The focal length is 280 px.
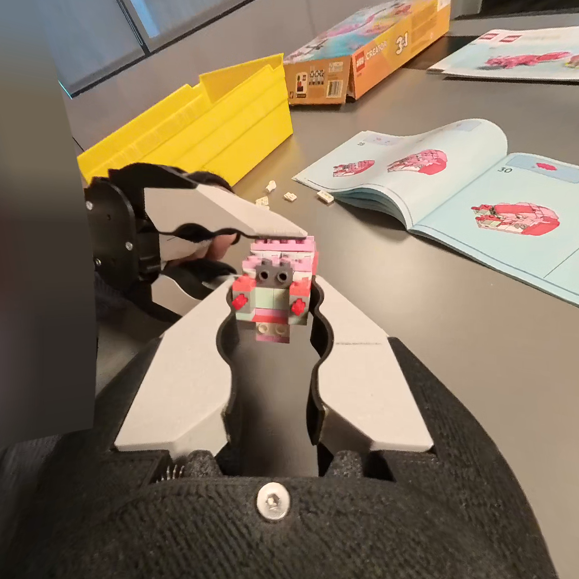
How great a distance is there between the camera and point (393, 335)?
0.653 feet

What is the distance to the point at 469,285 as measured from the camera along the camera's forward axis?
208 mm

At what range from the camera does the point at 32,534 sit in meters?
0.045

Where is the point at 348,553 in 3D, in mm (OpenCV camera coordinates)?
(9, 41, 42)

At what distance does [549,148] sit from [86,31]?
3.098 meters

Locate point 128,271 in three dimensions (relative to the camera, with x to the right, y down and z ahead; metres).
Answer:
(-0.112, -0.011, 0.191)

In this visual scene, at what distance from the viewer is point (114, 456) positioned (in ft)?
0.187

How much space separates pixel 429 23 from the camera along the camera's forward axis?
1.720ft

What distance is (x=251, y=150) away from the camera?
0.433 meters

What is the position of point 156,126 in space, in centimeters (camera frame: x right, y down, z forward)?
(-23.3, -27.8, 50.0)

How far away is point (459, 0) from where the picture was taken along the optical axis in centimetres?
275.5

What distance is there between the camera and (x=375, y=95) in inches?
19.03

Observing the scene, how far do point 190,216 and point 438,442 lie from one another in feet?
0.496

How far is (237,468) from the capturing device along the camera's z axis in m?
0.169

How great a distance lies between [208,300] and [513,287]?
20.1 cm

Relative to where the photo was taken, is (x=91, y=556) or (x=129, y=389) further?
(x=129, y=389)

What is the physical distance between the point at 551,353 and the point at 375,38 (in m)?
0.511

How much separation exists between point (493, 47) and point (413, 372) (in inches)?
22.74

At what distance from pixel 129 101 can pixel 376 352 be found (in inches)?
121.89

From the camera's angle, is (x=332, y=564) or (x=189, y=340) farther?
(x=189, y=340)
